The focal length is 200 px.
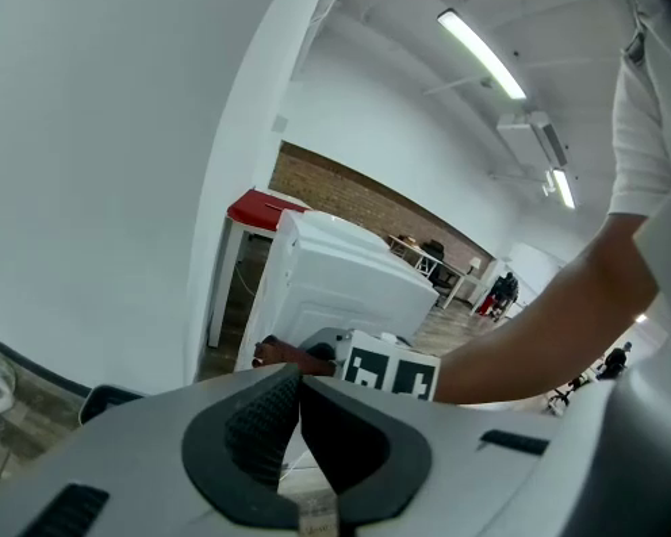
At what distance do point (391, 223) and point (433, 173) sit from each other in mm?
1043

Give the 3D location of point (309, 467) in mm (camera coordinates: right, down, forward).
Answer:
(-77, 863, 662)

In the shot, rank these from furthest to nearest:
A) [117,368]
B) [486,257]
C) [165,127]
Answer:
[486,257], [117,368], [165,127]

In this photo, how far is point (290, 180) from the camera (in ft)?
8.45

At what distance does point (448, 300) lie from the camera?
3452 mm

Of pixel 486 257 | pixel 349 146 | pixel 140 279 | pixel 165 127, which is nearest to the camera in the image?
pixel 165 127

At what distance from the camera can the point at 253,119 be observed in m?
0.57

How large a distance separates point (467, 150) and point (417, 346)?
10.687ft

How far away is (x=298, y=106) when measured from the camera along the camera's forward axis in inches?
82.93

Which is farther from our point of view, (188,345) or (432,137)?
(432,137)

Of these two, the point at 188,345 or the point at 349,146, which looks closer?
the point at 188,345

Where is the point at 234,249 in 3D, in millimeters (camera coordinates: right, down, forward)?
(-407, -81, 764)

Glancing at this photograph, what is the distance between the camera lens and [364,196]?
2963mm

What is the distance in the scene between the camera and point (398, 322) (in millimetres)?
356

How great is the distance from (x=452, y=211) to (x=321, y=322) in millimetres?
3898

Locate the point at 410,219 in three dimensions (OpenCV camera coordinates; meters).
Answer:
(1.250, -0.802, 3.338)

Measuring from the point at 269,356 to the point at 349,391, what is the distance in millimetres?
183

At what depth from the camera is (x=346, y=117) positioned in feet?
7.66

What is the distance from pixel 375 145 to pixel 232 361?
295.9cm

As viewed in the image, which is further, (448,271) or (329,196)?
(448,271)

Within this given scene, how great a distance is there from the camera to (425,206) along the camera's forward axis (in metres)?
3.22

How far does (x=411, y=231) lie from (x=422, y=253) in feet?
2.27

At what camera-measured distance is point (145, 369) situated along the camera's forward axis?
0.39 metres
